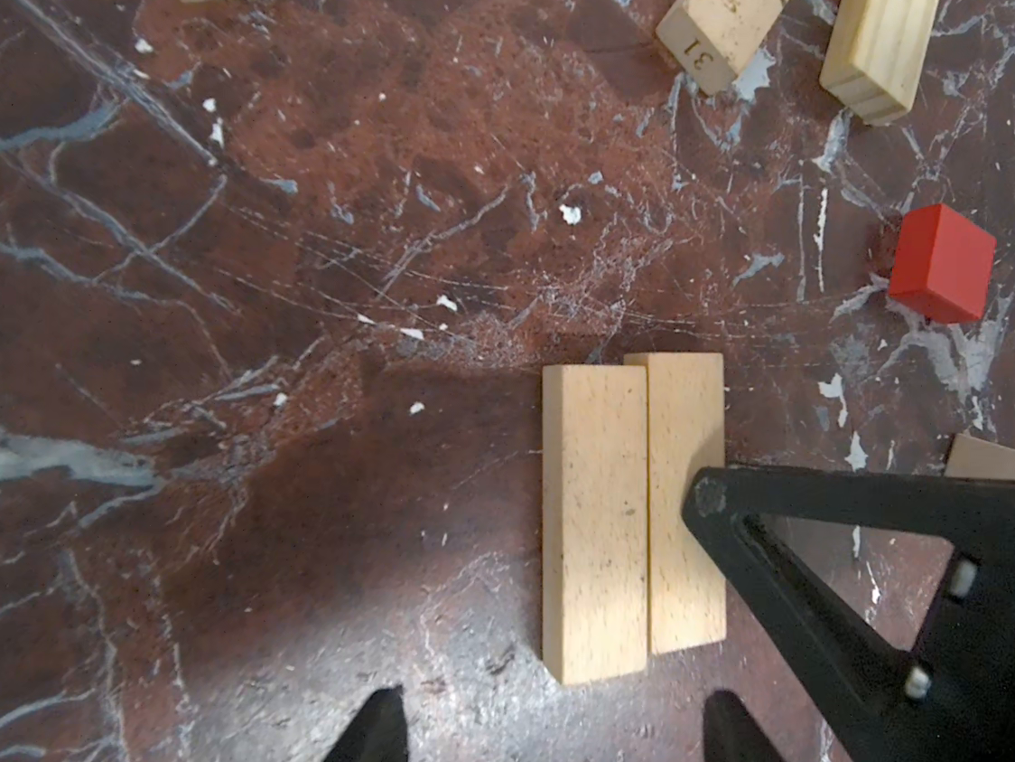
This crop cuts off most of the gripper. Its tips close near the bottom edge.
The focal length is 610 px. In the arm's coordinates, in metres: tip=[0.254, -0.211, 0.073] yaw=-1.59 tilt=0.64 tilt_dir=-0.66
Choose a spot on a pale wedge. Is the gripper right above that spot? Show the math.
Pale wedge: at (884, 12)
Where the gripper would land: (449, 607)
Error right in the image ≈ 0.138 m
Error up in the image ≈ 0.168 m
Image right, in the arm's axes = (cos(yaw), sin(yaw)) = (cos(-1.59), sin(-1.59)) = (-0.019, -1.000)
Image up, in the arm's axes = (-sin(yaw), cos(yaw)) = (1.000, -0.019)
Move = error right × image right + error up × image up = 0.138 × (-0.019, -1.000) + 0.168 × (1.000, -0.019) = (0.165, -0.141) m
Goal = tip + move = (0.254, -0.211) + (0.165, -0.141) = (0.419, -0.352) m
Distance to move = √(0.165² + (-0.141)²) = 0.217 m
Lined up (within 0.02 m)? 0.217 ≥ 0.02, so no
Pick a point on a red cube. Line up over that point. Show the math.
Red cube: at (941, 265)
Where the gripper would land: (449, 607)
Error right in the image ≈ 0.163 m
Error up in the image ≈ 0.092 m
Image right, in the arm's axes = (cos(yaw), sin(yaw)) = (cos(-1.59), sin(-1.59)) = (-0.019, -1.000)
Image up, in the arm's axes = (-sin(yaw), cos(yaw)) = (1.000, -0.019)
Move = error right × image right + error up × image up = 0.163 × (-0.019, -1.000) + 0.092 × (1.000, -0.019) = (0.089, -0.165) m
Goal = tip + move = (0.254, -0.211) + (0.089, -0.165) = (0.343, -0.376) m
Distance to move = √(0.089² + (-0.165)²) = 0.187 m
Lined up before moving (within 0.02 m)? 0.187 ≥ 0.02, so no
